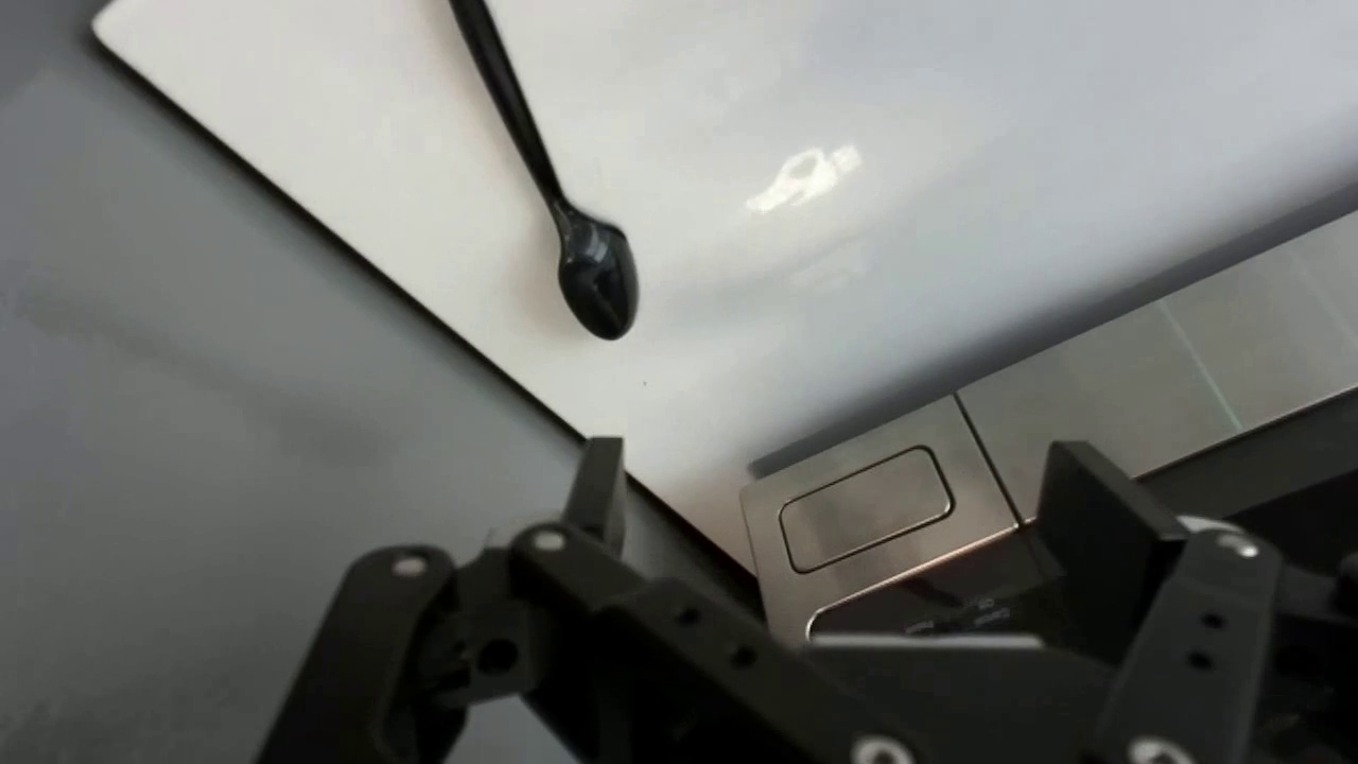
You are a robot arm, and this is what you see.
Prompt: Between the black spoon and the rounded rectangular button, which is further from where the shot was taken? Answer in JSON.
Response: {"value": "rounded rectangular button"}

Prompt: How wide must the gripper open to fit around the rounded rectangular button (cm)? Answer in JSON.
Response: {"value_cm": 3.1}

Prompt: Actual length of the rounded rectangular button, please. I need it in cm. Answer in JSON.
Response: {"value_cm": 6.5}

